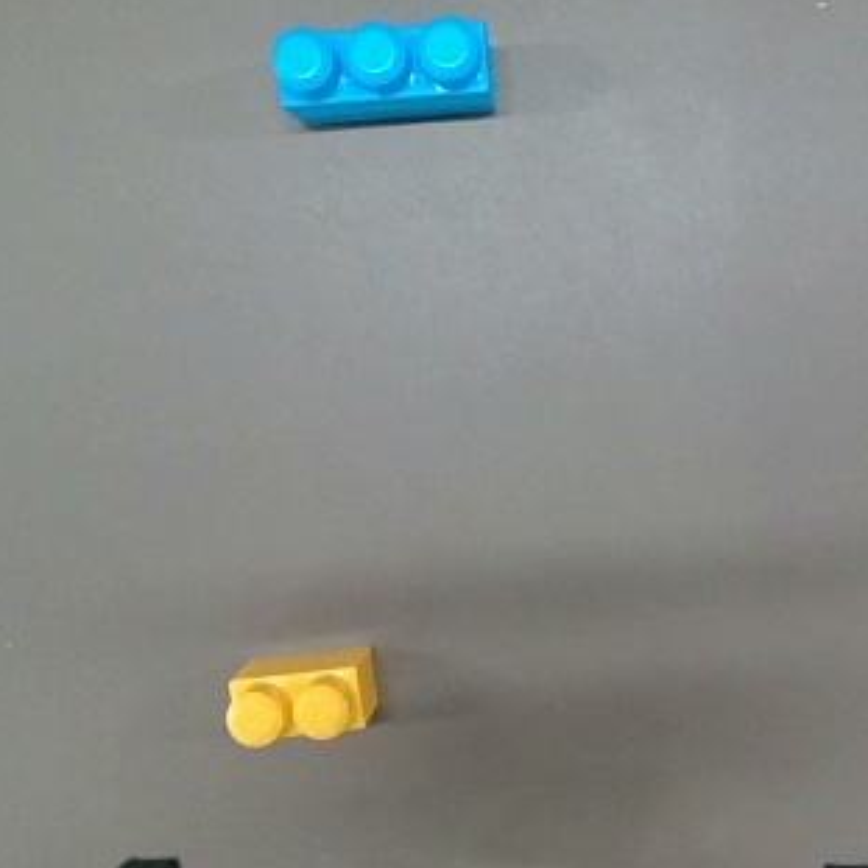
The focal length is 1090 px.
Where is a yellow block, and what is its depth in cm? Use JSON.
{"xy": [316, 693], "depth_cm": 50.1}
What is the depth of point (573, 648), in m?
0.552
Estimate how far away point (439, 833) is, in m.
0.564
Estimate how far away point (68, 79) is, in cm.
51.6
